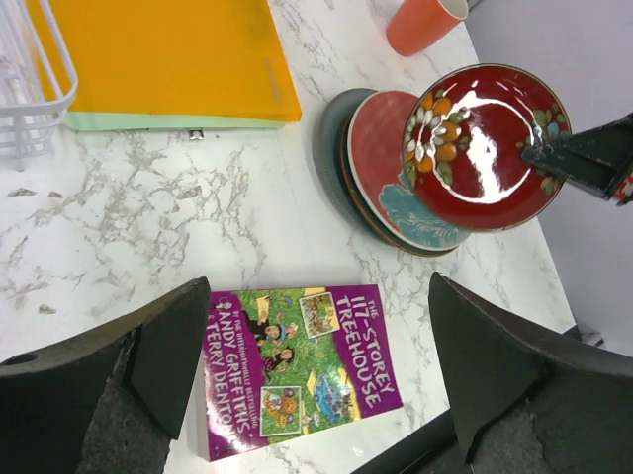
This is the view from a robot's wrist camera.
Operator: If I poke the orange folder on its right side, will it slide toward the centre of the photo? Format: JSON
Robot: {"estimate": "no"}
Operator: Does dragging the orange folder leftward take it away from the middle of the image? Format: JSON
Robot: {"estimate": "yes"}
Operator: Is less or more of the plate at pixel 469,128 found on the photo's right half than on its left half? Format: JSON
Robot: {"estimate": "more"}
